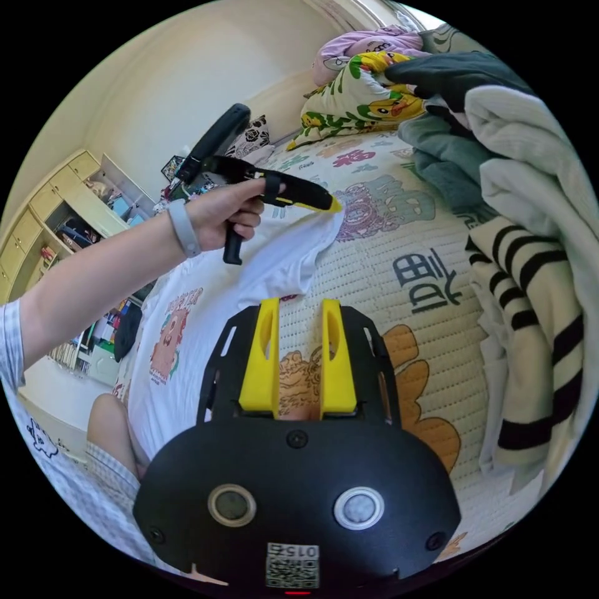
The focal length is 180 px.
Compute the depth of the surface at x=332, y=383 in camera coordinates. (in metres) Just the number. 0.066
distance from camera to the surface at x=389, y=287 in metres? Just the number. 0.139
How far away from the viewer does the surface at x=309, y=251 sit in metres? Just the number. 0.203
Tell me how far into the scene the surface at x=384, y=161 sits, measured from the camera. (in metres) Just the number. 0.255
